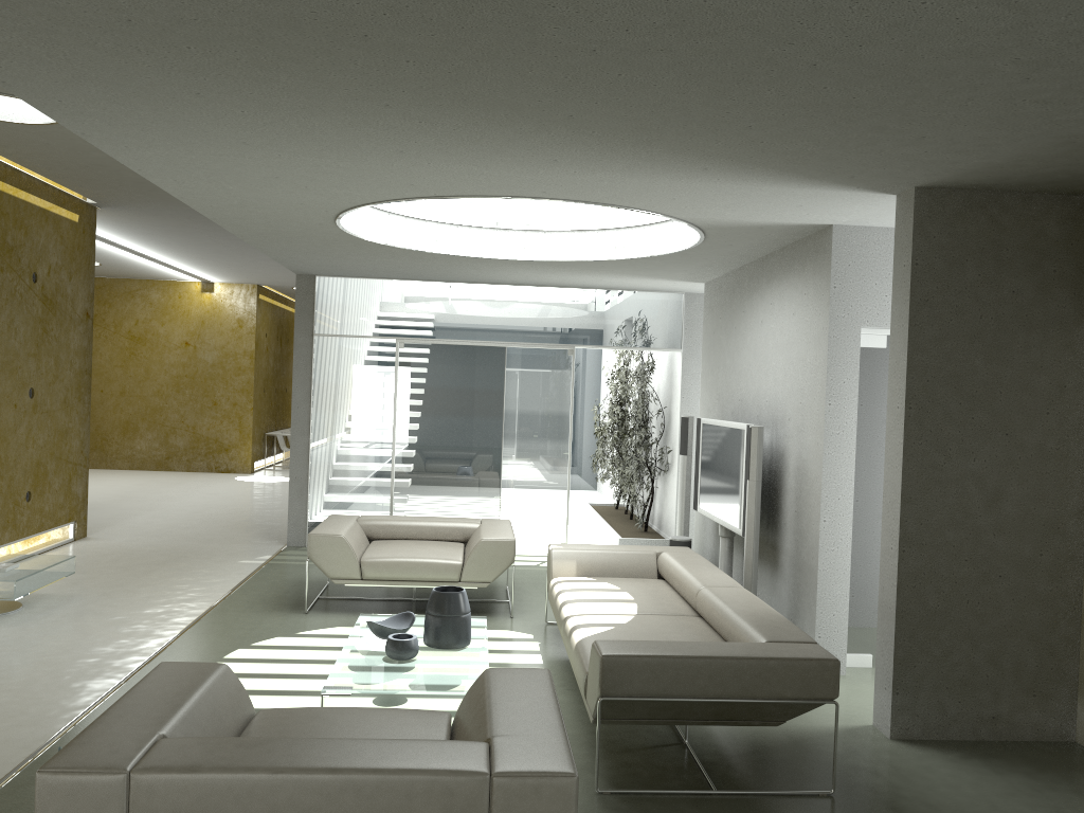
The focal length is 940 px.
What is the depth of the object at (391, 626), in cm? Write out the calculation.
Edges: (369, 628), (415, 616)
True span ≈ 27.2 cm
Span in the image = sqrt((415 - 369)^2 + (628 - 616)^2) = 48 px
Depth = focal length * true span / span in the image = 940 * 27.2 / 48 = 532.7 cm
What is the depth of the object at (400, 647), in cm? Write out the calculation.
Edges: (385, 647), (418, 647)
True span ≈ 17.5 cm
Span in the image = 418 - 385 = 33 px
Depth = focal length * true span / span in the image = 940 * 17.5 / 33 = 498.5 cm
